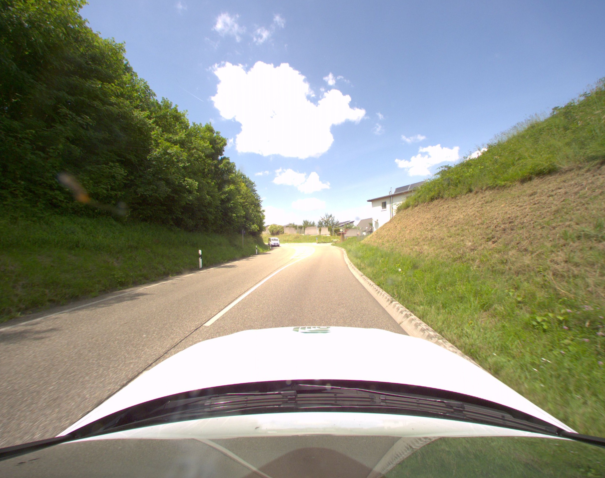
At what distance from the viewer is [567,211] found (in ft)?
15.7

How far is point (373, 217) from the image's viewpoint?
33.0 metres

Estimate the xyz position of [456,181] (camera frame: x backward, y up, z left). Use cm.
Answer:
(-1222, 307, -830)

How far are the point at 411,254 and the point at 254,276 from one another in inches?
253

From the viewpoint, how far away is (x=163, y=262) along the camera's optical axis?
11620 millimetres

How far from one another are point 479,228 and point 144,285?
11.2 metres

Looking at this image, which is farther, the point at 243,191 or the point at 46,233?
the point at 243,191

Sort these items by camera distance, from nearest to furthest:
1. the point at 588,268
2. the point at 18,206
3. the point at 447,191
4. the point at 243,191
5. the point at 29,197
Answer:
the point at 588,268
the point at 18,206
the point at 29,197
the point at 447,191
the point at 243,191

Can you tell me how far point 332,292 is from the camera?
6721 millimetres

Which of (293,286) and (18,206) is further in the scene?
(18,206)

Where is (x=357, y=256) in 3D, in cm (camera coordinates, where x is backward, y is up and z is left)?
(-1674, -125, -400)

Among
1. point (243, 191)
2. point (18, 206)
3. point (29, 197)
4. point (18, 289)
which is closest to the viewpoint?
point (18, 289)

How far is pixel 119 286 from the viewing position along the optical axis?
826 cm

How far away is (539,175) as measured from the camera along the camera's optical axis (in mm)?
7015

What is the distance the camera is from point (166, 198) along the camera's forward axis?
1438cm

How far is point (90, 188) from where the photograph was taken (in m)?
9.89

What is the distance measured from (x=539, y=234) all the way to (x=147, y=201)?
643 inches

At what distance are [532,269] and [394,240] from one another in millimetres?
10006

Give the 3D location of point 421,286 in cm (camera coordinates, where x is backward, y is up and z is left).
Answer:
(-550, -113, -288)

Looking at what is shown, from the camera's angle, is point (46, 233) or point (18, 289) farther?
point (46, 233)

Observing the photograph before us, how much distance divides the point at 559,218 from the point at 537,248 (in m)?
1.09

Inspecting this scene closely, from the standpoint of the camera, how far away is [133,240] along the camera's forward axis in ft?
35.8

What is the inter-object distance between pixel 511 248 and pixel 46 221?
14070 mm
